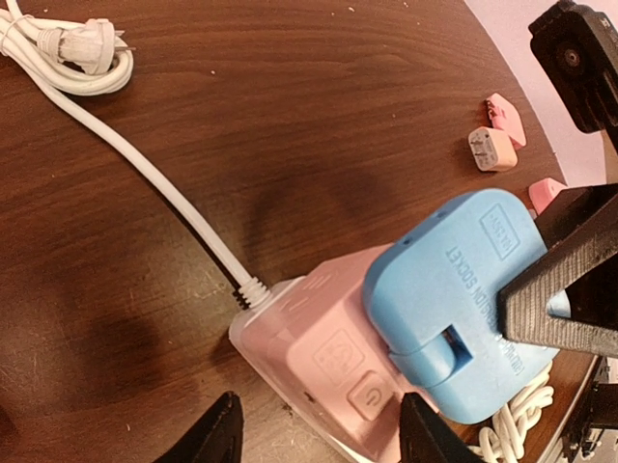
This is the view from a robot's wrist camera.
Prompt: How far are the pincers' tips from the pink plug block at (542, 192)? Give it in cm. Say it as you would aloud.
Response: thirty-seven centimetres

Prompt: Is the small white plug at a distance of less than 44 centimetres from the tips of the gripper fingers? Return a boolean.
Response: true

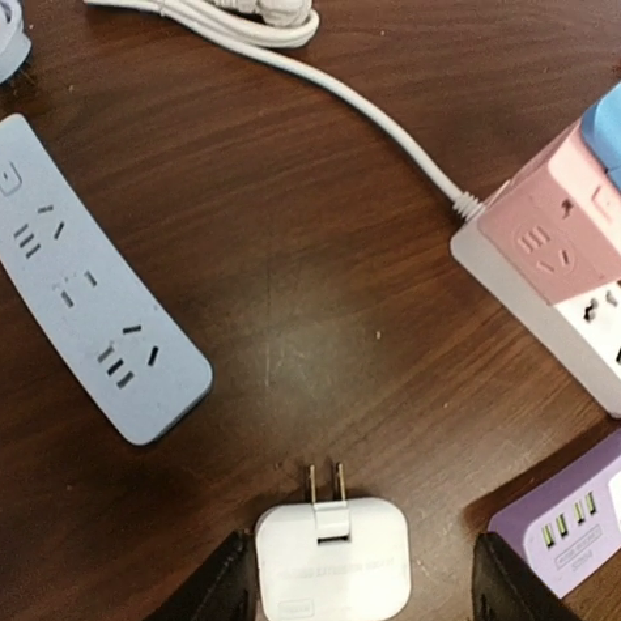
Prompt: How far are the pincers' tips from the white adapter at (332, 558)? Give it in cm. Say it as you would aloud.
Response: eight centimetres

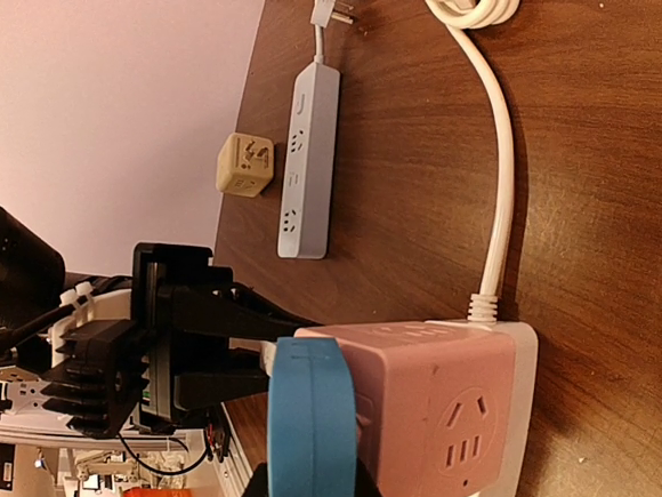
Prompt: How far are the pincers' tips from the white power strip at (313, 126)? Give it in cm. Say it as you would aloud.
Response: twenty-seven centimetres

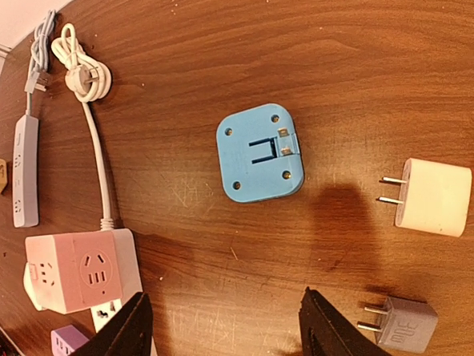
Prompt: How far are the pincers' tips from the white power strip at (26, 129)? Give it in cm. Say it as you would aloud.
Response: forty-one centimetres

